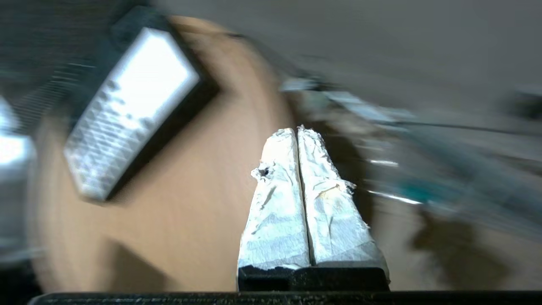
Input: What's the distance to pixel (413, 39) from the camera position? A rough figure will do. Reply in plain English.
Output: The distance between the camera and pixel (413, 39) comes out to 34 centimeters.
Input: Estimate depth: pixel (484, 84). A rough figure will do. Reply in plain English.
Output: Pixel (484, 84) lies at roughly 37 centimeters from the camera.
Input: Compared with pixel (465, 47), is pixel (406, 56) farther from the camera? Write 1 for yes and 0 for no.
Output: 1
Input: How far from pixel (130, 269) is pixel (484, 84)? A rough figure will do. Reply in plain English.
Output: The segment joining pixel (484, 84) and pixel (130, 269) has a length of 52 centimeters.
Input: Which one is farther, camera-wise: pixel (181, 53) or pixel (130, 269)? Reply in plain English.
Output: From the camera's viewpoint, the farther of pixel (181, 53) and pixel (130, 269) is pixel (130, 269).
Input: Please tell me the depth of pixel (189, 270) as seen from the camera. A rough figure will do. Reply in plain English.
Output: The distance between the lens and pixel (189, 270) is 29 centimeters.
